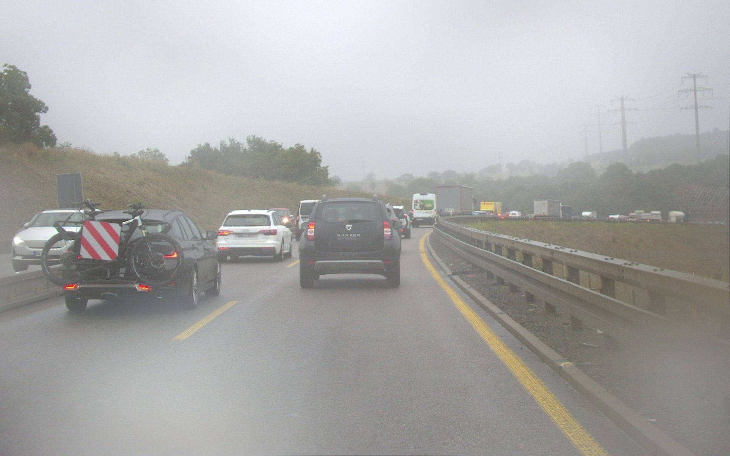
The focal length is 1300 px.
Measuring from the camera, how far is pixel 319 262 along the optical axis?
22.4 meters

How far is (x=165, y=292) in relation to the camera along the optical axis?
17127mm

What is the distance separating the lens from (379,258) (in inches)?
876

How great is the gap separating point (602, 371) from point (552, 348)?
5.55ft

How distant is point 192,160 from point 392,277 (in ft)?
21.1

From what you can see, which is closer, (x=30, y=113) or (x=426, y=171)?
(x=30, y=113)

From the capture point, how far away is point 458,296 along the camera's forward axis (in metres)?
20.7

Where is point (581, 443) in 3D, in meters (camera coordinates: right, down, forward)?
(1.38, 1.38, 8.23)

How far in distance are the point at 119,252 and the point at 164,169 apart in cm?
120

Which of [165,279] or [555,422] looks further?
[165,279]

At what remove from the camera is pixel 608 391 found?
9901mm

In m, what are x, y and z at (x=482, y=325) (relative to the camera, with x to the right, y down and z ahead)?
(1.45, 1.23, 15.75)

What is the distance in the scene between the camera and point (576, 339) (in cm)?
1342

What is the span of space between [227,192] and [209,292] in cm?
131

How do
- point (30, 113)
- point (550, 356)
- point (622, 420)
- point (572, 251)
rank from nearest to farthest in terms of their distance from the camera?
point (622, 420) < point (550, 356) < point (572, 251) < point (30, 113)

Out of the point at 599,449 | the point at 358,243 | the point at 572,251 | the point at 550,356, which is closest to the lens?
the point at 599,449

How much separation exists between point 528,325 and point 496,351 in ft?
7.42

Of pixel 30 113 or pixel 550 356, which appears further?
pixel 30 113

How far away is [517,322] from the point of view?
1549 cm

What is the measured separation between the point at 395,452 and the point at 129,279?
9.46 metres

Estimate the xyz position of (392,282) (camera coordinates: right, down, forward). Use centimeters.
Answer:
(52, 100, 2241)

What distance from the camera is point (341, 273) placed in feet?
75.5

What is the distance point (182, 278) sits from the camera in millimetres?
16730
